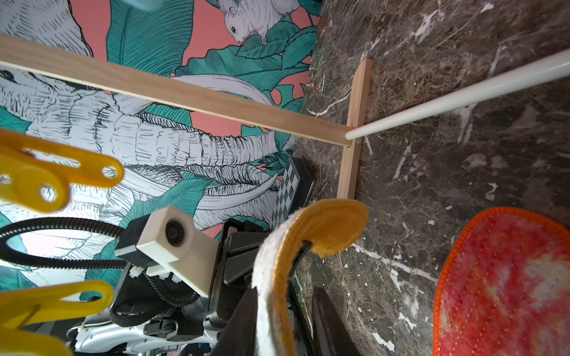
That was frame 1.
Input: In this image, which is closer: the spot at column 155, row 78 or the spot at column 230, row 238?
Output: the spot at column 230, row 238
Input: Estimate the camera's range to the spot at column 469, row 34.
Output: 17.7 cm
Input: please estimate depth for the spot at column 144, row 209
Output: 60.8 cm
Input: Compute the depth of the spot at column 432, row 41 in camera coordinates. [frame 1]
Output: 21.1 cm
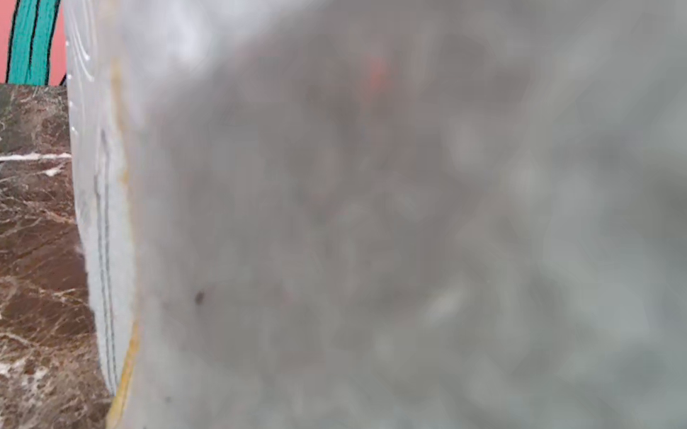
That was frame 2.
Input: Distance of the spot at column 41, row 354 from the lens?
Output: 17.1 cm
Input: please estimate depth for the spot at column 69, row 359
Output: 17.4 cm
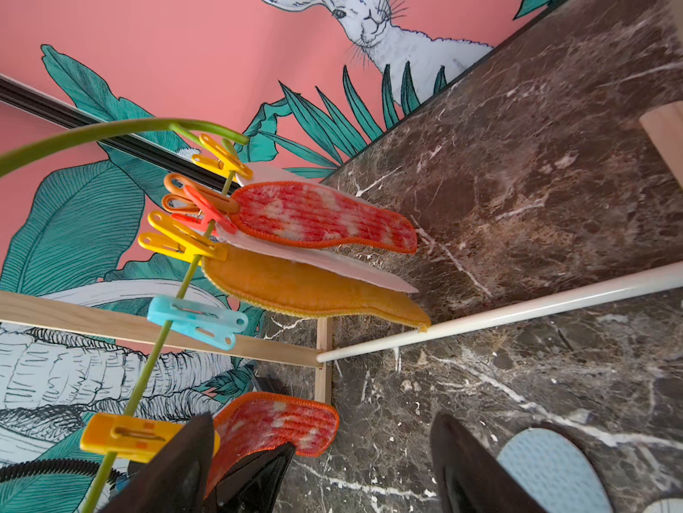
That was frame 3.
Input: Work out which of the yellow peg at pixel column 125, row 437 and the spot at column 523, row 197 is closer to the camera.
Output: the yellow peg at pixel column 125, row 437
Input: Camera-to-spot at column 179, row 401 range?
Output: 63.9 cm
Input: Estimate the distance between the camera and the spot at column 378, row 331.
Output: 39.8 cm
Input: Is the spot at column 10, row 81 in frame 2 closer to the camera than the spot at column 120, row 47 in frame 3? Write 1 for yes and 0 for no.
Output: 1
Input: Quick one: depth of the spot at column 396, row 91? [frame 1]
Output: 24.9 cm
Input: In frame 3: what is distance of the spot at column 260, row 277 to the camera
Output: 21.5 cm
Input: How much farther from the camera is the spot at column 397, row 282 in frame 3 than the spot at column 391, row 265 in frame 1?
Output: 7.1 cm
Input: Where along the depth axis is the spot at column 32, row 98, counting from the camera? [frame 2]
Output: 29.5 cm
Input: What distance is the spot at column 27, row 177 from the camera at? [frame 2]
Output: 24.2 cm
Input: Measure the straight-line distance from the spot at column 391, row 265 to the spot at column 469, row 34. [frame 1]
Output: 21.9 cm
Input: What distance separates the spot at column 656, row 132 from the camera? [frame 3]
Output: 22.2 cm
